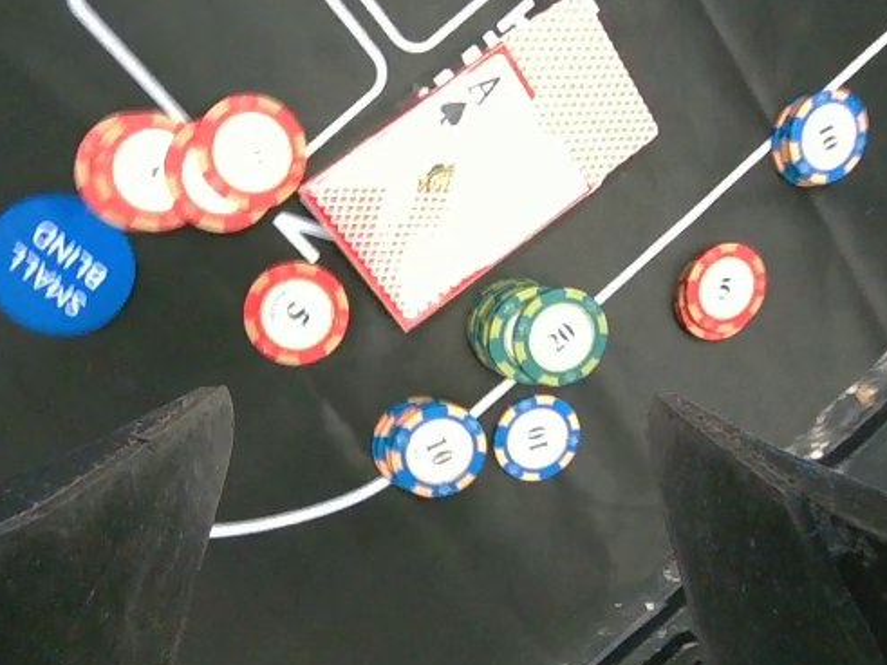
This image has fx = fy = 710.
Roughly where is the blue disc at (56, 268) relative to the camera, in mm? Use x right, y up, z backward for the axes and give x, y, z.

(-137, 18, -246)

